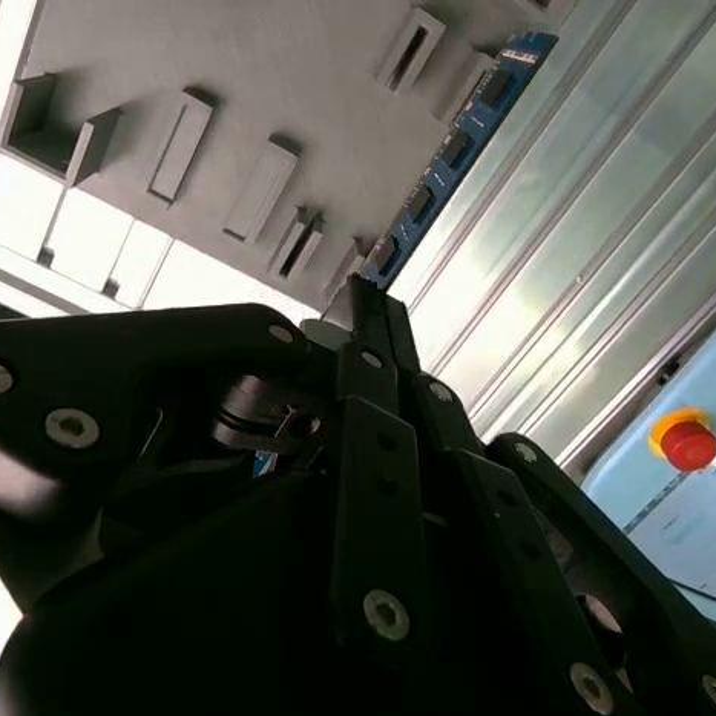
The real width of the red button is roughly 29 millimeters.
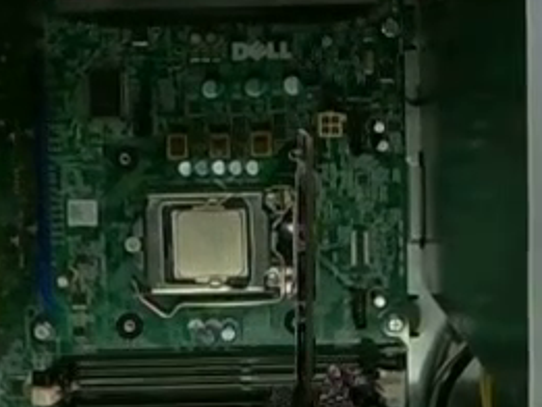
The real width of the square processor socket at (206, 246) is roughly 52 millimeters.
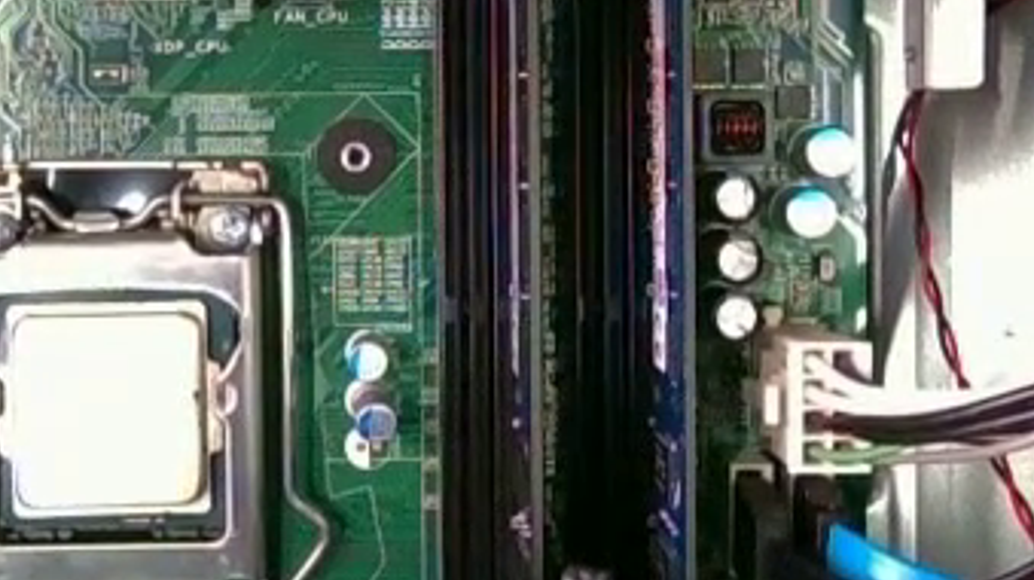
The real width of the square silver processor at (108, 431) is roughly 31 millimeters.
